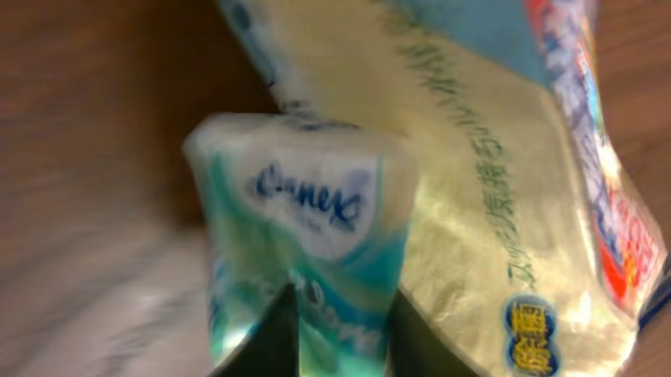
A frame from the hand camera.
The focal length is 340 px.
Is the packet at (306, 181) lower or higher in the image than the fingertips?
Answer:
Higher.
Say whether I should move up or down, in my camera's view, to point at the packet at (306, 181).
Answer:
Up.
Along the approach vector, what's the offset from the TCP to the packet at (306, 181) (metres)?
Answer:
Around 0.008 m.
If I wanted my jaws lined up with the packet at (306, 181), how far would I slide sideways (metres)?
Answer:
Left: 0.006 m.
